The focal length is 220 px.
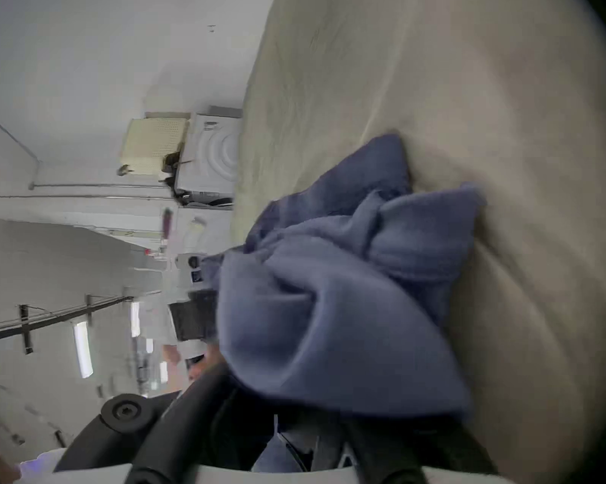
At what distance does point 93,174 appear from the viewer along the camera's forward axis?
1.48 meters

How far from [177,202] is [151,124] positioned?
2.256ft

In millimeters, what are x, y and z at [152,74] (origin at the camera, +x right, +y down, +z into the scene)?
(-886, -1015, 805)

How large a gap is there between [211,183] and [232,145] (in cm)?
29.3

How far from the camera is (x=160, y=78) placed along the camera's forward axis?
859 millimetres

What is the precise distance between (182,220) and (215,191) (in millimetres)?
245

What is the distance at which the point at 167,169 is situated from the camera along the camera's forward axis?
108.3 cm

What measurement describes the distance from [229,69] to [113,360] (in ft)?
17.20

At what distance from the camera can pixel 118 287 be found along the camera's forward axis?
10.224 feet

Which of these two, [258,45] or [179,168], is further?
[179,168]

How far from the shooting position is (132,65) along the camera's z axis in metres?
0.68

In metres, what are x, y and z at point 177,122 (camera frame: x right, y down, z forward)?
(-0.867, -0.847, 1.185)

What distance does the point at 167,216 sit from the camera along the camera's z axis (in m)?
1.01

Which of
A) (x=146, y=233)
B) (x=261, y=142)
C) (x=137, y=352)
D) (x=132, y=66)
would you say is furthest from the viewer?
(x=137, y=352)

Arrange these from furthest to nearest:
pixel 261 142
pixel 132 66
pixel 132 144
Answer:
pixel 132 144
pixel 132 66
pixel 261 142

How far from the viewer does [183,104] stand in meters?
1.15

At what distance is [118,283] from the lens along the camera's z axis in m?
3.13

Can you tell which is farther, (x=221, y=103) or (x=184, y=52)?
(x=221, y=103)

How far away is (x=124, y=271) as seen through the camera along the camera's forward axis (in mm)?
3232

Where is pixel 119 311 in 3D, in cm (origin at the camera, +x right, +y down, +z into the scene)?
(-360.6, 148.0, 311.1)

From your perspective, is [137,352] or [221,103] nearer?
[221,103]

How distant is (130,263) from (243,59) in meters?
4.19

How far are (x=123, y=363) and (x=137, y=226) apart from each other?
3.29 metres
